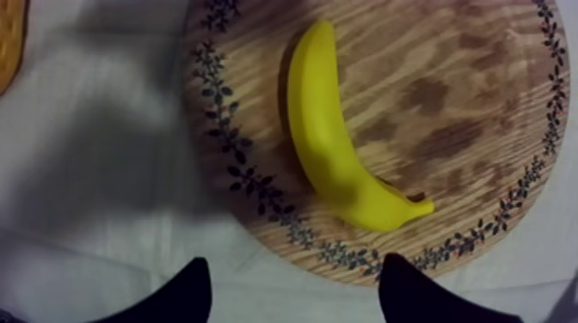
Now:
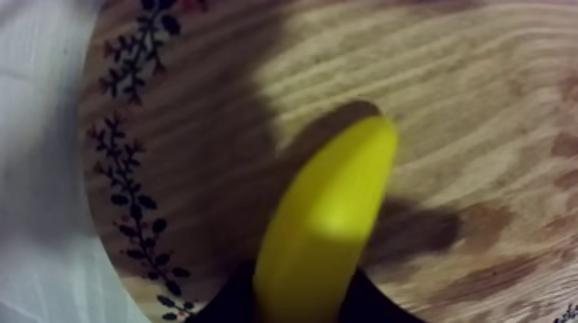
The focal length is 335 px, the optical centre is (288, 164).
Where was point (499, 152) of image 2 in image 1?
[424, 46]
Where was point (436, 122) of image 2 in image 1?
[382, 31]
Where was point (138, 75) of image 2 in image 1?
[221, 17]
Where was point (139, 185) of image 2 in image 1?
[219, 81]
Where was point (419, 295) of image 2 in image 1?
[403, 151]
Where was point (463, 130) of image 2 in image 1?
[398, 34]
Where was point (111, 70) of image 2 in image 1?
[204, 16]
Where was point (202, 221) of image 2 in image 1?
[259, 100]
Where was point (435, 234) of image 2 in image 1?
[400, 100]
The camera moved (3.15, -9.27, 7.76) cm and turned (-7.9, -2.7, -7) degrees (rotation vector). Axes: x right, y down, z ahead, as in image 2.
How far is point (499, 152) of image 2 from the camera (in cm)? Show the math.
Match in image 1: (424, 46)
Lens distortion: too large to triangulate
Estimated depth ~ 11.4 cm
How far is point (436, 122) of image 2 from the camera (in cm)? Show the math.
Match in image 1: (382, 31)
Lens distortion: too large to triangulate
Estimated depth ~ 11.1 cm
